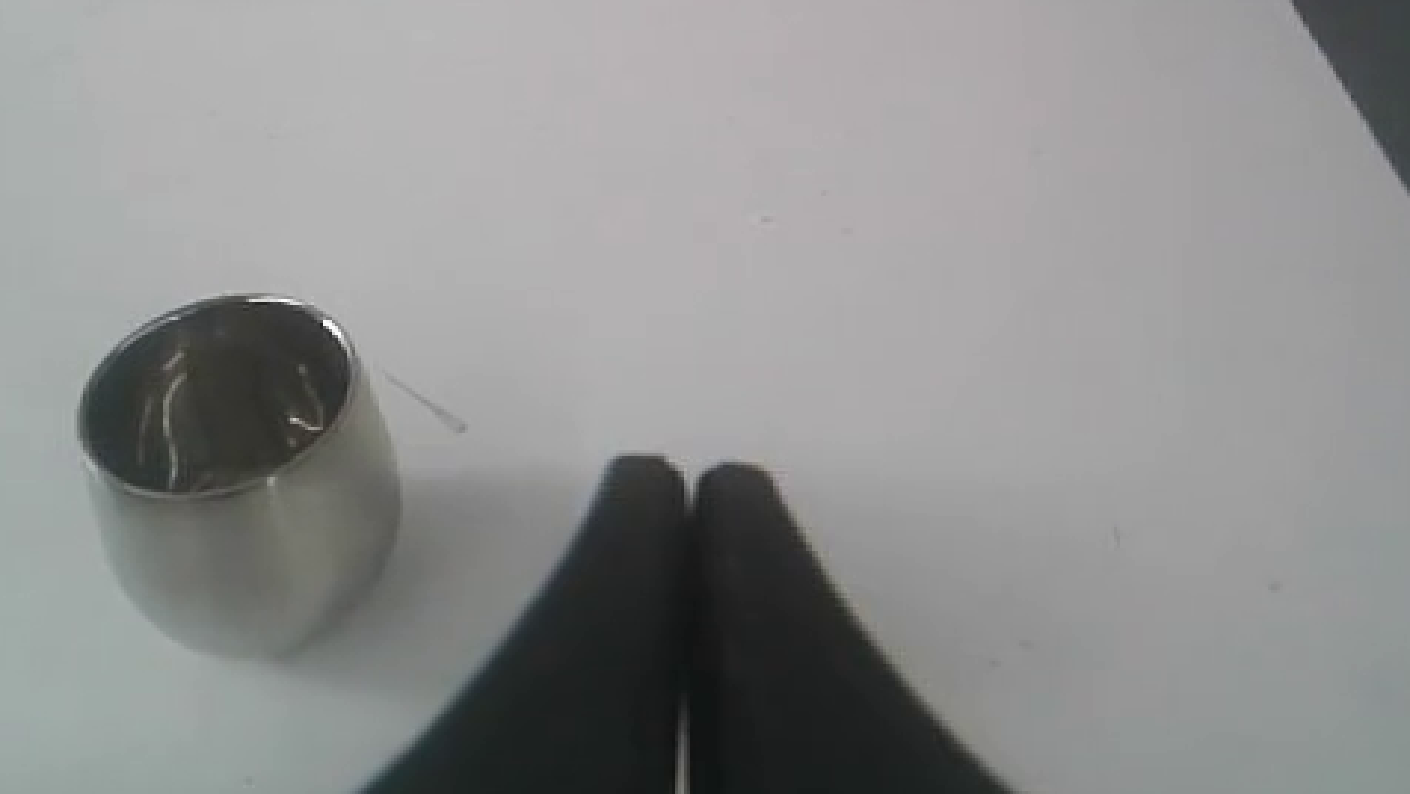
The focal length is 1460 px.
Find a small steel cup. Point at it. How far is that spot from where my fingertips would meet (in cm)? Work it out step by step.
Where the fingertips would meet: at (682, 571), depth ≈ 12.0 cm
Small steel cup: at (235, 442), depth ≈ 40.9 cm
Forward = object depth − fingertip depth = 40.9 − 12.0 = 28.9 cm
Right of the fingertips ≈ -12.6 cm
Down from the fingertips ≈ 4.0 cm
Total distance = √(forward² + right² + down²) = √(28.9² + (-12.6)² + 4.0²) = 31.8 cm
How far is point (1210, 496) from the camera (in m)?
0.443
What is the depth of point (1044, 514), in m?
0.437
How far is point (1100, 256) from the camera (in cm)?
52.8
